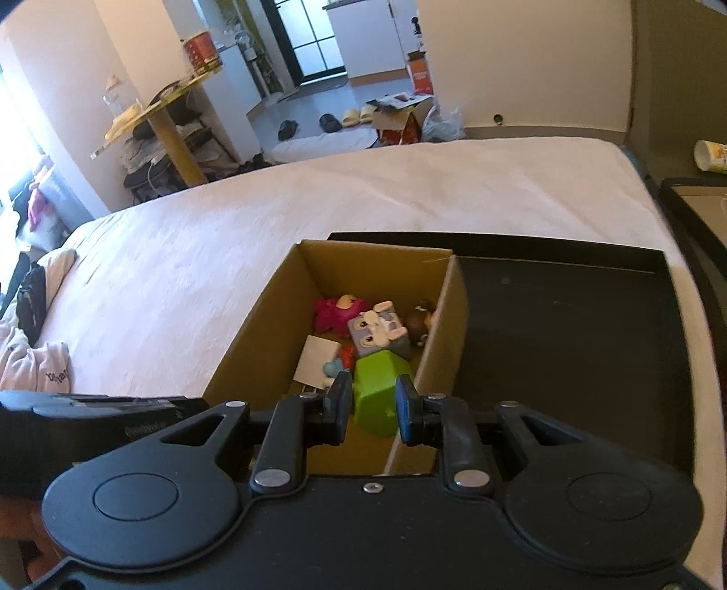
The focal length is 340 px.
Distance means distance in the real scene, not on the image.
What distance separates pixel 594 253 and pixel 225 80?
1944 mm

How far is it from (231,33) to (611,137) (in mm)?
2990

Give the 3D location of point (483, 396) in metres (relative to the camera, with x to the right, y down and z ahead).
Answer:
(0.091, 0.081, 0.264)

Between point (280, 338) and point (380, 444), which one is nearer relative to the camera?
point (380, 444)

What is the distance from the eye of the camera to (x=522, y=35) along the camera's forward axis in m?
0.917

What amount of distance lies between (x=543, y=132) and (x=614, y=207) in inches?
44.33

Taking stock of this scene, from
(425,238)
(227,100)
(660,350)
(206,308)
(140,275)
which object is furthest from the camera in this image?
(227,100)

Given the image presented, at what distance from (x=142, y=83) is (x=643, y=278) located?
2.140 m

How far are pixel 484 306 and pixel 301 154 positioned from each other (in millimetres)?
1557

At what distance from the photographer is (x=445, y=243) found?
0.363 m

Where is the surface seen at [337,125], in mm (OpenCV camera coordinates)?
(-201, -979, 1732)

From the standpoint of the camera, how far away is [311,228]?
47.9 cm

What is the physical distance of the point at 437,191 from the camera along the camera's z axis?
1.497ft

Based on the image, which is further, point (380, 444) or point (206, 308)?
point (206, 308)

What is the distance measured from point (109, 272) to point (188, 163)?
532 mm

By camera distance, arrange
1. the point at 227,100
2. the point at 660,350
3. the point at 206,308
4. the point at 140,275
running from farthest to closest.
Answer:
the point at 227,100, the point at 140,275, the point at 206,308, the point at 660,350

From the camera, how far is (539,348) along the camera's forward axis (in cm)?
27.5

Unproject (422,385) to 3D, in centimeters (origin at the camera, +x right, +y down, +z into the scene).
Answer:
(2.9, 5.0, 19.4)

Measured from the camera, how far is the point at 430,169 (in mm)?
494

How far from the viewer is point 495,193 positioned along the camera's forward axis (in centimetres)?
42.1

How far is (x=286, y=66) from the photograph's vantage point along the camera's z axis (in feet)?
8.351

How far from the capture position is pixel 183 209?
0.675 metres

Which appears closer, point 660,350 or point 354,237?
point 660,350
